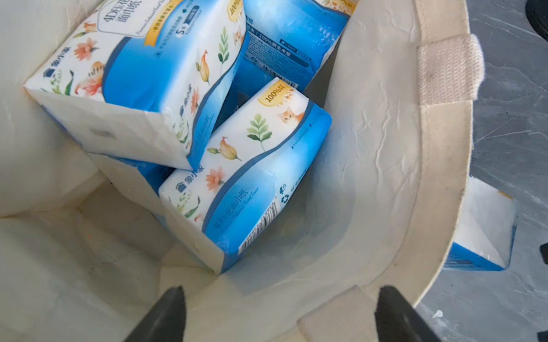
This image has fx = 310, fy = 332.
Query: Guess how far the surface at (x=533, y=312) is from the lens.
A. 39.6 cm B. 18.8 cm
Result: A. 39.6 cm
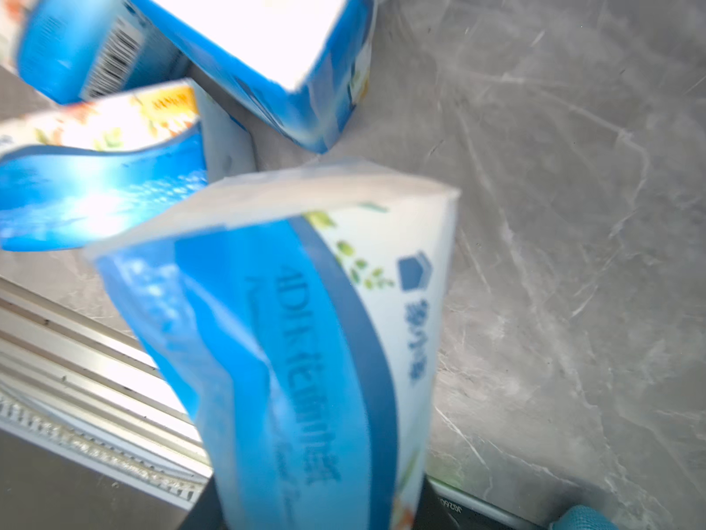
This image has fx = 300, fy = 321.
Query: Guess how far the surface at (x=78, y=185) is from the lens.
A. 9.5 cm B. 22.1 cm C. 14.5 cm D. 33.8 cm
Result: C. 14.5 cm
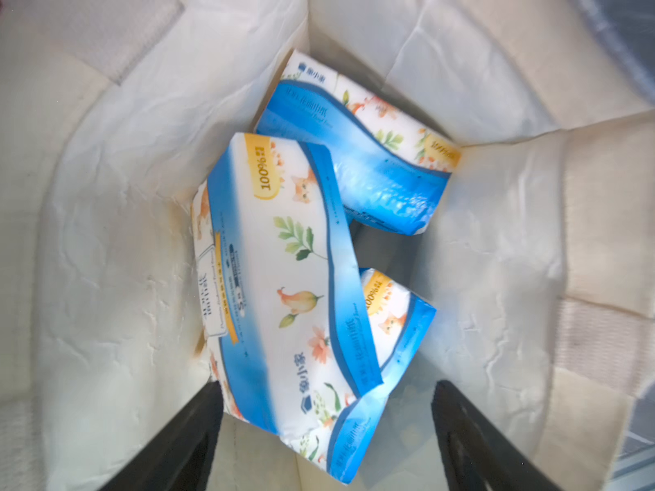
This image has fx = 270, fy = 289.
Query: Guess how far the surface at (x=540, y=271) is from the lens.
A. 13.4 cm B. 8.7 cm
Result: A. 13.4 cm
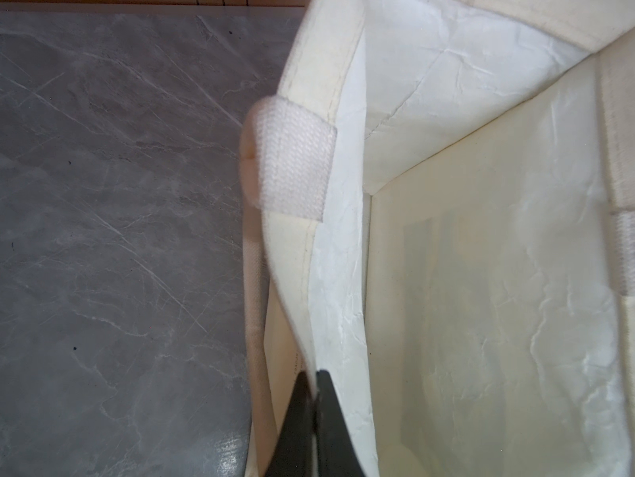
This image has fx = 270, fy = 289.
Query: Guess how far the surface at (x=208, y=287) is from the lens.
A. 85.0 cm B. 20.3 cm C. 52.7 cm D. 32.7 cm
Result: D. 32.7 cm
